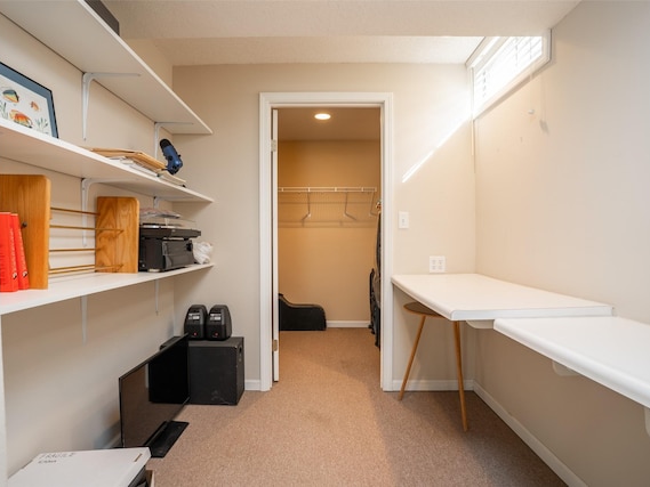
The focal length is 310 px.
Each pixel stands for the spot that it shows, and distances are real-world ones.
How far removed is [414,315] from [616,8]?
70.5 inches

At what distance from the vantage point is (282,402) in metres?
2.04

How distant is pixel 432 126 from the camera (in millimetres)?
2195

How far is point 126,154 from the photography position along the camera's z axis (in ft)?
3.97

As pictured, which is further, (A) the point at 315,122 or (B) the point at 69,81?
(A) the point at 315,122

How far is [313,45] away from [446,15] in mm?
868

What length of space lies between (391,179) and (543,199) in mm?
906

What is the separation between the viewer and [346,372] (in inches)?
98.6

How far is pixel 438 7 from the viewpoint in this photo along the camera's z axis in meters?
1.35

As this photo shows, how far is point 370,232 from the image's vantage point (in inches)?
155

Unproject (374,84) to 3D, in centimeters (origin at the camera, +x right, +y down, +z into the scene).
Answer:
(34, -110, 219)

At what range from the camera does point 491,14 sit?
1.40 metres

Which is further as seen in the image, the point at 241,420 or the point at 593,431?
the point at 241,420

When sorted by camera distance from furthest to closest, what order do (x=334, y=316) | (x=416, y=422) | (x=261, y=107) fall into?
1. (x=334, y=316)
2. (x=261, y=107)
3. (x=416, y=422)

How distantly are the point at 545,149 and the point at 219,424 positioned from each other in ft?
7.36

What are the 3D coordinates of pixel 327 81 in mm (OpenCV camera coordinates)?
(14, -1125, 2182)

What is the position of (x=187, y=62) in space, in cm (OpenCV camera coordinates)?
(-95, -125, 215)

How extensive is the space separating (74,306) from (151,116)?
1.19 m

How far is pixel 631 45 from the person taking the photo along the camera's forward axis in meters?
1.11

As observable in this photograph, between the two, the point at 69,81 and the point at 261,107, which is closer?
the point at 69,81

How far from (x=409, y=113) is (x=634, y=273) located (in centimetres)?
156

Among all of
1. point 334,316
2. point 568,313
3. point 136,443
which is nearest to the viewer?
point 568,313

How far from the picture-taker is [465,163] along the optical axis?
220 cm
